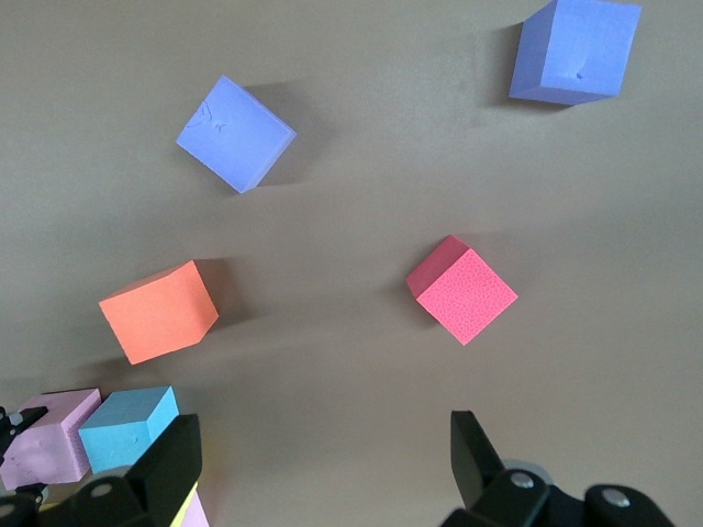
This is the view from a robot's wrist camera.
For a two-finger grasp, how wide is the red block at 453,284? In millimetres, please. Around 80 mm, I'd say.
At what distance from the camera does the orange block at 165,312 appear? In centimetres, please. 34.2 cm from the camera.
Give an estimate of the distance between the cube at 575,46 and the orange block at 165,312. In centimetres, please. 36.8 cm or so.
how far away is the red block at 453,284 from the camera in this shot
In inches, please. 13.5 in.
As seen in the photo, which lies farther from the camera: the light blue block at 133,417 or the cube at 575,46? The light blue block lies farther out.
